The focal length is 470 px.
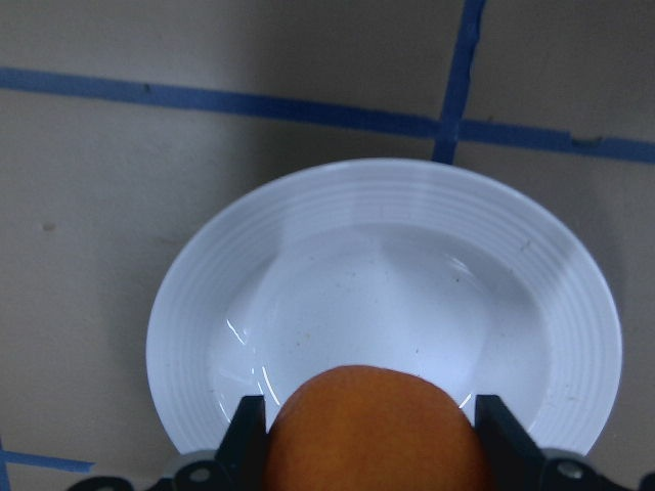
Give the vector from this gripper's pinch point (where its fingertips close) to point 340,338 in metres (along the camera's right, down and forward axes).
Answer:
(-0.007, -0.010, 0.090)

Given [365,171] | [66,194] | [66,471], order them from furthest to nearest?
[66,471] → [66,194] → [365,171]

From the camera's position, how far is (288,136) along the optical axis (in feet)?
0.721

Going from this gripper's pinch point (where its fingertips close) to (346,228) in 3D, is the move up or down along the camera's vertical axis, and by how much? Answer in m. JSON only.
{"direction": "up", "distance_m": 0.066}

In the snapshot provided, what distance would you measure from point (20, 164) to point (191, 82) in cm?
9.6

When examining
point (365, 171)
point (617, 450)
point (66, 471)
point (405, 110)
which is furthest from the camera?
point (66, 471)

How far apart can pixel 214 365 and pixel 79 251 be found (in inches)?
3.66

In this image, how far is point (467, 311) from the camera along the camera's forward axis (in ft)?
0.780

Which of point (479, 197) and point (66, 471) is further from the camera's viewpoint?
point (66, 471)

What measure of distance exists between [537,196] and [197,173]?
0.163 metres

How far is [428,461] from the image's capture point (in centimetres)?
12.3

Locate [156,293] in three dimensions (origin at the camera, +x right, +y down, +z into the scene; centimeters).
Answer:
(-9.3, 2.4, 25.4)

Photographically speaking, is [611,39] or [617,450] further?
[617,450]

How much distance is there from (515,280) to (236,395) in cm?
15.0

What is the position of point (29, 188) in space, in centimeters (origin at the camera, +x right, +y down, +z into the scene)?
(-14.9, -2.9, 23.5)

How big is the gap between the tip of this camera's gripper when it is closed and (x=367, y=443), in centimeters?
3.5

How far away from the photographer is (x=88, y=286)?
254 millimetres

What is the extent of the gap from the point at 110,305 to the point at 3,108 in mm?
108

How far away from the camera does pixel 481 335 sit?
0.795 feet

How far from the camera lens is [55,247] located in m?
0.246

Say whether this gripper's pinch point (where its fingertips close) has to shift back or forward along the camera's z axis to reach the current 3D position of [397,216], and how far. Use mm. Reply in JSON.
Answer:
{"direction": "forward", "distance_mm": 38}

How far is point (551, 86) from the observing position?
0.207 m

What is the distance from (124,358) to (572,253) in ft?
0.781

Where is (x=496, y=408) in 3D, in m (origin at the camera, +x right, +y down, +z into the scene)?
(0.049, 0.048, 0.140)

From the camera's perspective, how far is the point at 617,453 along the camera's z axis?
0.923 feet

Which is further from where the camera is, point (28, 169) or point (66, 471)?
point (66, 471)

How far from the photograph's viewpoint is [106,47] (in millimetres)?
209
